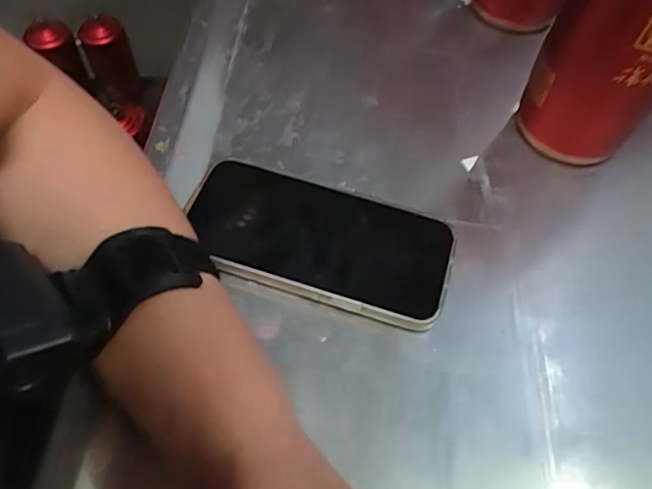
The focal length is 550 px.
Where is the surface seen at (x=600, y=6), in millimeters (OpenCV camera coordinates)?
(157, -136, 314)

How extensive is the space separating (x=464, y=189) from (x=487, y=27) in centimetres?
17.1

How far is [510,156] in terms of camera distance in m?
0.388

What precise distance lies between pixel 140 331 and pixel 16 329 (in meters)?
0.045

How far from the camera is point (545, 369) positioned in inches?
11.90

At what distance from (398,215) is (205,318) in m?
0.157

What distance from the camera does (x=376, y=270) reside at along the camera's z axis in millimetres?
310

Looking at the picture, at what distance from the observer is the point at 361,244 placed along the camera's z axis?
320mm

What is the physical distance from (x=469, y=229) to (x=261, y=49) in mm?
208

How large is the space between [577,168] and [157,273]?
0.302m

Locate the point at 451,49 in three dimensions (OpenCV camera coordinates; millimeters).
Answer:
(103, -160, 451)

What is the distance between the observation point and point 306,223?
327 millimetres

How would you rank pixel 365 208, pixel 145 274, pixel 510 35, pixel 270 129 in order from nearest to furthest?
pixel 145 274, pixel 365 208, pixel 270 129, pixel 510 35

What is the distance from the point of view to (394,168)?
1.252ft

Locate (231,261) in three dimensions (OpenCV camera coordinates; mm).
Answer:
(-53, 10, 307)

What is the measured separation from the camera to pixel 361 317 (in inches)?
12.17

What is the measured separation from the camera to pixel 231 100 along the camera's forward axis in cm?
39.5

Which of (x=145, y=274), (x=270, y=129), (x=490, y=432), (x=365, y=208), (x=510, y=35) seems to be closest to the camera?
(x=145, y=274)

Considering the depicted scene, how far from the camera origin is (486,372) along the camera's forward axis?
290 mm

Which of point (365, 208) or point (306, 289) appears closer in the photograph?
point (306, 289)

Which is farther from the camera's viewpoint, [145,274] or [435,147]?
[435,147]

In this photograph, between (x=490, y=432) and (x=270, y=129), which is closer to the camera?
(x=490, y=432)

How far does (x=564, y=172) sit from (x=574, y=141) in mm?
22
